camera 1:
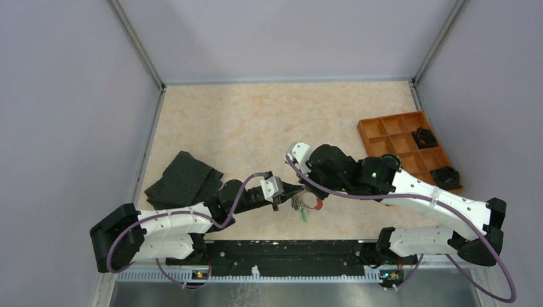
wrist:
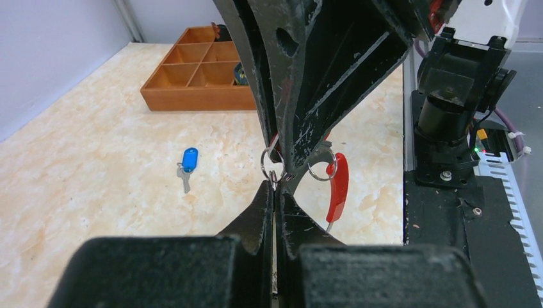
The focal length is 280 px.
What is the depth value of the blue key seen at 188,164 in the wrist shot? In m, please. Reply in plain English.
About 0.423 m from the camera.
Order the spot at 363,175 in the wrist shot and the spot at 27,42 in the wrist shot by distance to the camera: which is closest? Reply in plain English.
Should be the spot at 363,175 in the wrist shot.
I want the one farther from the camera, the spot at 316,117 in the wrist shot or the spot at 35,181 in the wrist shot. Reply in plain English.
The spot at 35,181 in the wrist shot, it's more distant.
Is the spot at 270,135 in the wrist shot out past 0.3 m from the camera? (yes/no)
no
